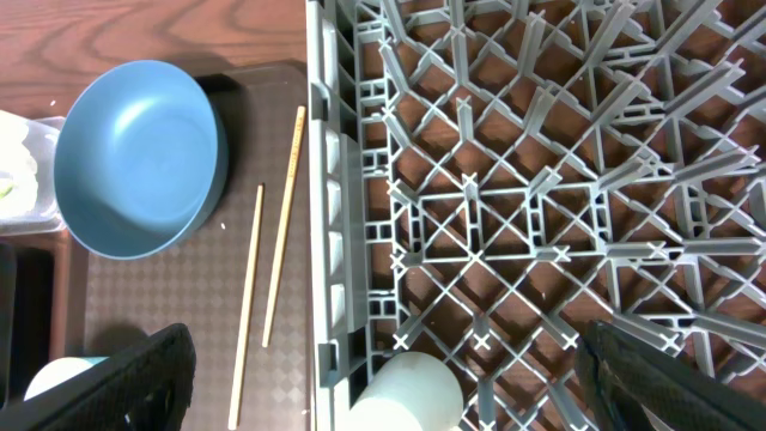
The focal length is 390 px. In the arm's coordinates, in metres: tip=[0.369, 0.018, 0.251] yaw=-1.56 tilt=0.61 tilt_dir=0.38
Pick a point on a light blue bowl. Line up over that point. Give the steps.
Light blue bowl: pixel (141, 150)
Spot straight below the gripper: (450, 292)
Error right in the picture: about -0.341 m
Error up in the picture: about 0.150 m
Picture right, in the arm's axes = (cos(yaw), sin(yaw)) = (cos(-1.56), sin(-1.56)) = (0.011, -1.000)
Picture up, in the arm's axes = (-sin(yaw), cos(yaw)) = (1.000, 0.011)
Move = error right * picture right + error up * picture up = -0.341 * (0.011, -1.000) + 0.150 * (1.000, 0.011) = (0.146, 0.343) m
Goal = tip + move = (0.369, 0.018) + (0.146, 0.343) = (0.515, 0.361) m
Distance to move = sqrt(0.146^2 + 0.343^2) = 0.373 m
Lined up before moving (within 0.02 m)? 0.373 >= 0.02, so no
